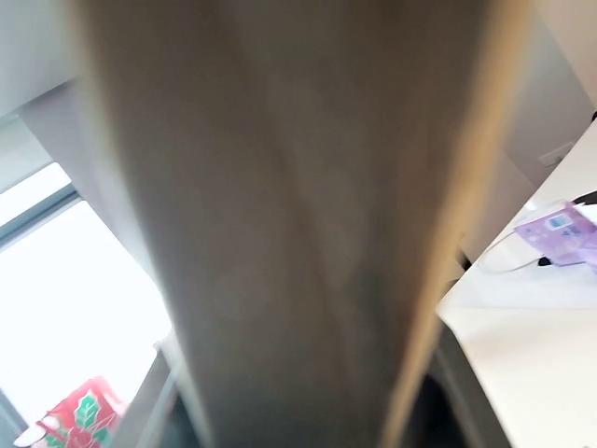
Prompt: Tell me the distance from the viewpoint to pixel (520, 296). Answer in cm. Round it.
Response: About 56 cm.

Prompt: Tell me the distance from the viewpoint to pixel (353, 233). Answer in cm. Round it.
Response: About 5 cm.

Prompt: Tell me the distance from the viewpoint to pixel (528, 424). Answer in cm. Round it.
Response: About 35 cm.

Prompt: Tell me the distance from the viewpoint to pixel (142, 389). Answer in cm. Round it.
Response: About 5 cm.

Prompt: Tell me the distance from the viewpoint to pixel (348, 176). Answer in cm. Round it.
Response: About 4 cm.

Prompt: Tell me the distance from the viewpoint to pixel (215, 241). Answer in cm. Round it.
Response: About 5 cm.

